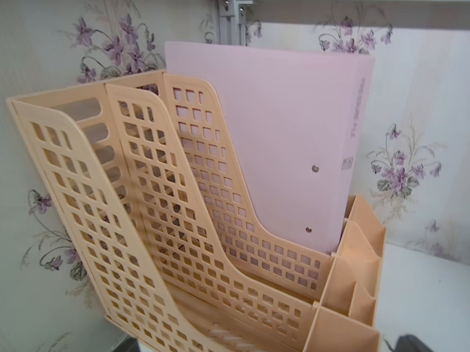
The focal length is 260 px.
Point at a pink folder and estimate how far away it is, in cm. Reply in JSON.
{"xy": [293, 98], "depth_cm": 26.4}
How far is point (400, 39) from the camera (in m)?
0.39
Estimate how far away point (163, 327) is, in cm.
28.0
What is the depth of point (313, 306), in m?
0.27
